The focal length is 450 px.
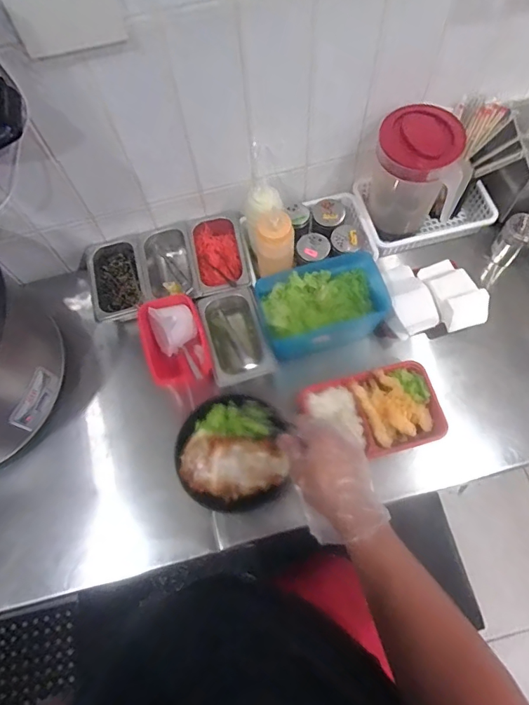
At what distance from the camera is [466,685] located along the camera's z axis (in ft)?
1.236

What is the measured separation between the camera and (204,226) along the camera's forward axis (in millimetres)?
910

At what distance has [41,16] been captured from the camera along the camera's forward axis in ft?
1.744

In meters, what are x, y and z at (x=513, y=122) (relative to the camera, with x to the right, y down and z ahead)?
(0.449, -0.414, 0.810)

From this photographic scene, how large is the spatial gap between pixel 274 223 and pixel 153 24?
1.011 ft

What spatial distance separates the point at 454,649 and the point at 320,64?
0.760 metres

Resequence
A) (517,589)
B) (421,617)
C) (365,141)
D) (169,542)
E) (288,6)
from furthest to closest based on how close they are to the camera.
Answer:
(517,589) > (365,141) > (169,542) > (288,6) > (421,617)

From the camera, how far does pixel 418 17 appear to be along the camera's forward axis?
25.38 inches

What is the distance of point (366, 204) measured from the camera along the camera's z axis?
35.98 inches

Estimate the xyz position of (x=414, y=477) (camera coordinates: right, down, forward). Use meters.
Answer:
(0.255, 0.213, 0.763)

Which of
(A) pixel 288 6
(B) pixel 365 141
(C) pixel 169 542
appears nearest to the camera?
(A) pixel 288 6

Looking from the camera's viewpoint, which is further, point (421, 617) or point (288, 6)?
point (288, 6)

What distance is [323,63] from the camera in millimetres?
682

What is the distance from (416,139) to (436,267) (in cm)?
23.3

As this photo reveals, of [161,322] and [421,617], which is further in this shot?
[161,322]

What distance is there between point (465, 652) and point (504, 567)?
50.33 inches

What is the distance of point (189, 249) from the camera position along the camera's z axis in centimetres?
92.9

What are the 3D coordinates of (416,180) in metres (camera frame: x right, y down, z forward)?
(0.255, -0.290, 0.756)

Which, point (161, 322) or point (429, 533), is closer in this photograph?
point (161, 322)

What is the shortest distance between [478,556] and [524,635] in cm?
25.0

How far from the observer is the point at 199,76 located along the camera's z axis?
0.662 metres

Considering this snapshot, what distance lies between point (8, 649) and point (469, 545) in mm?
1574

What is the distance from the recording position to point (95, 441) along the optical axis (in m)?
0.859
